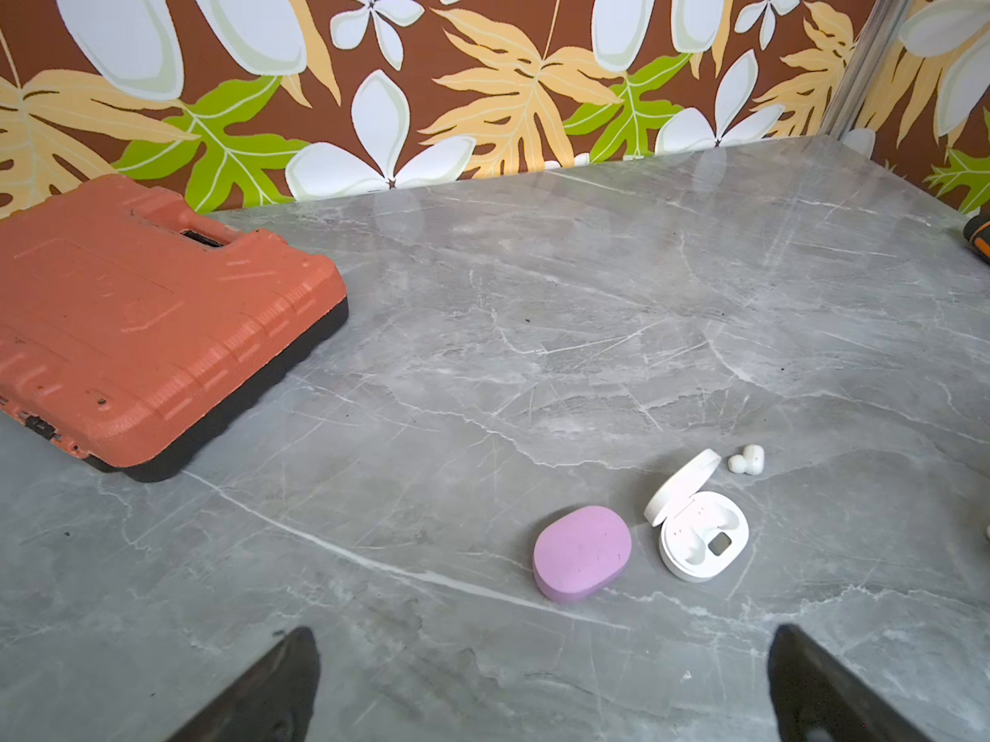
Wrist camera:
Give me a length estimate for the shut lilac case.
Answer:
2.4 inches
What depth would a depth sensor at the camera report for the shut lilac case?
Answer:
10.0 inches
